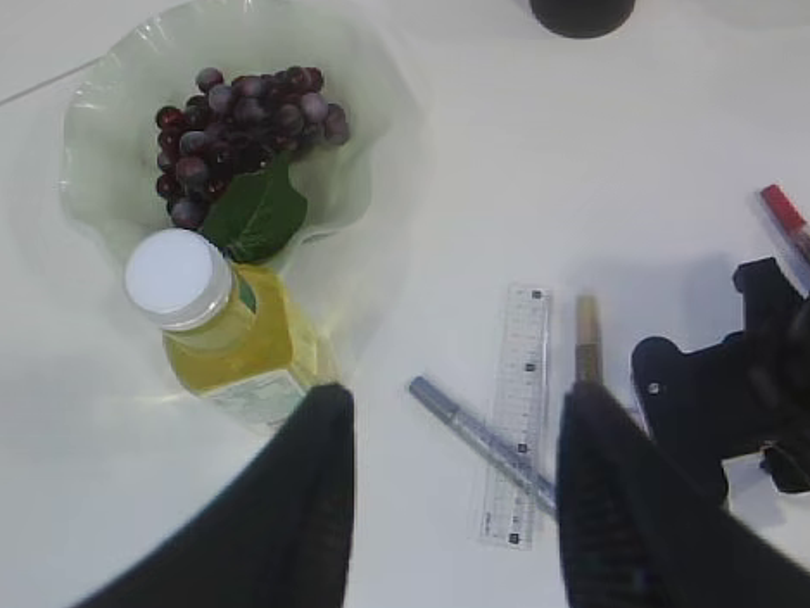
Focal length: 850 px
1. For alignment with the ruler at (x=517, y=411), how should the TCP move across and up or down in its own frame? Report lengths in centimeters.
Go 4.2 centimeters right and 22.1 centimeters down.
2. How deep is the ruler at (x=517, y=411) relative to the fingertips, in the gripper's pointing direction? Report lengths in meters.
Approx. 0.338 meters.
